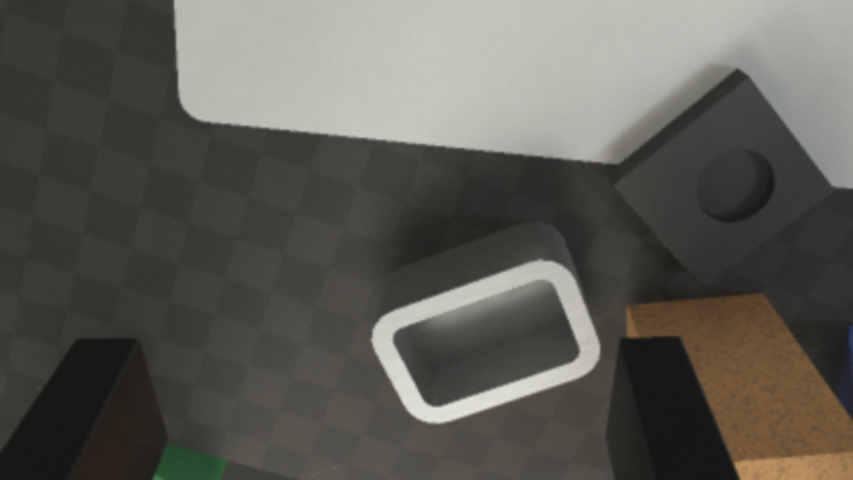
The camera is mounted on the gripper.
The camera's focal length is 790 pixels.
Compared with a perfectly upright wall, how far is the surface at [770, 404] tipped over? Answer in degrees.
0

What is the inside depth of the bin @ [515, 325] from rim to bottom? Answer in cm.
3

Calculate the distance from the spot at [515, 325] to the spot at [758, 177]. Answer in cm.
13

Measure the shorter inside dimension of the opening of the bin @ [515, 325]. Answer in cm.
4

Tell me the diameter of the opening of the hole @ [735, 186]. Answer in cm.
3

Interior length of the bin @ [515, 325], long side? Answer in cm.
7

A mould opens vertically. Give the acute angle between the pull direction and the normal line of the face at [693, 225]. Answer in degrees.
0

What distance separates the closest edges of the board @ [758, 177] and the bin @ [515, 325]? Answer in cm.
3

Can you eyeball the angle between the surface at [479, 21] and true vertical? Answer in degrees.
90

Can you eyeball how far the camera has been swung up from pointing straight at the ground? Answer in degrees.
25

